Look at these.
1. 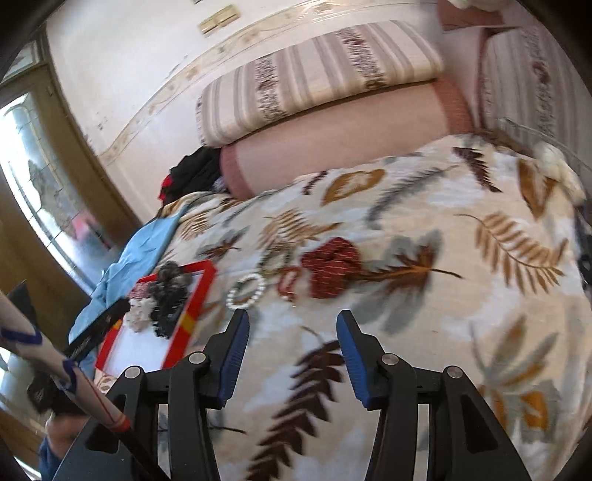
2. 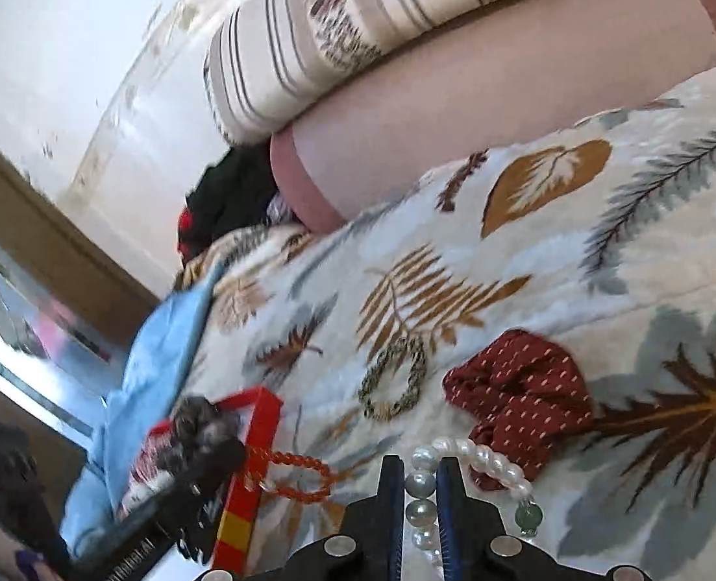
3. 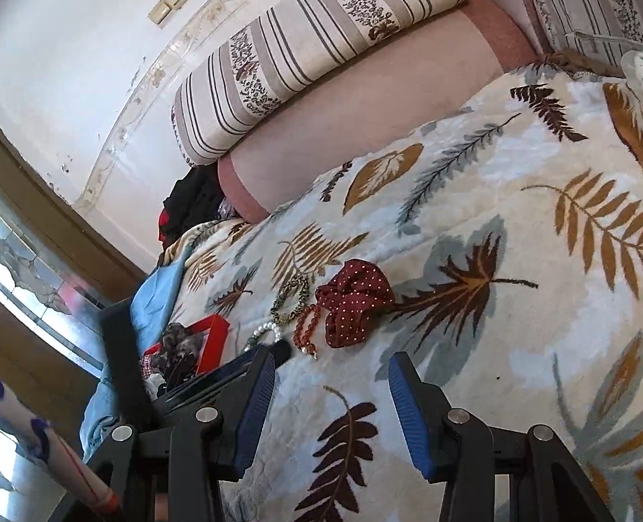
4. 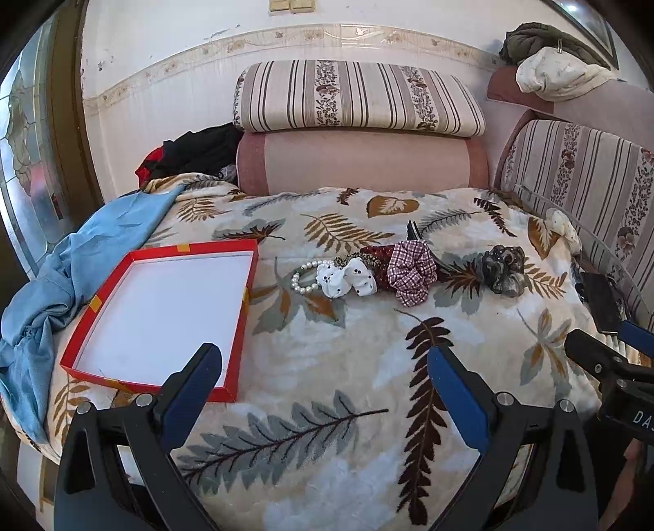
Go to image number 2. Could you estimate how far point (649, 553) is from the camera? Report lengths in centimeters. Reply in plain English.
Seen from the camera, point (649, 553) lies at a depth of 10.7 cm.
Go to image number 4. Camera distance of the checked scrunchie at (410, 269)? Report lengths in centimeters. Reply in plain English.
The camera is separated from the checked scrunchie at (410, 269) by 30.1 cm.
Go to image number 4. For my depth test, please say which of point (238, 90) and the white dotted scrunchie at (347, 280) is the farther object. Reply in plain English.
Checking point (238, 90) against the white dotted scrunchie at (347, 280), the farther from the camera turns out to be point (238, 90).
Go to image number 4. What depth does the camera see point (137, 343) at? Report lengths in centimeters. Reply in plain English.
As far as I can tell, point (137, 343) is 24.4 cm from the camera.
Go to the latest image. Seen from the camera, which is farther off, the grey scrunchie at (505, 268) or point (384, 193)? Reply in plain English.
Of the pair the grey scrunchie at (505, 268) and point (384, 193), the one farther out is point (384, 193).
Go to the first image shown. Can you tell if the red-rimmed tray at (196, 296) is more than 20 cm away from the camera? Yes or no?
Yes
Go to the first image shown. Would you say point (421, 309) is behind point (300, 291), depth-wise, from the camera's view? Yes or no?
No
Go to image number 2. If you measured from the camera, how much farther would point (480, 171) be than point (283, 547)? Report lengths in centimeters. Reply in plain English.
Compared with point (283, 547), point (480, 171) is farther from the lens by 19.7 cm.
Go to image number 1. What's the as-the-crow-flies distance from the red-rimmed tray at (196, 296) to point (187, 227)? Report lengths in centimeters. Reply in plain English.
A string stretched from the red-rimmed tray at (196, 296) to point (187, 227) would measure 39.6 cm.
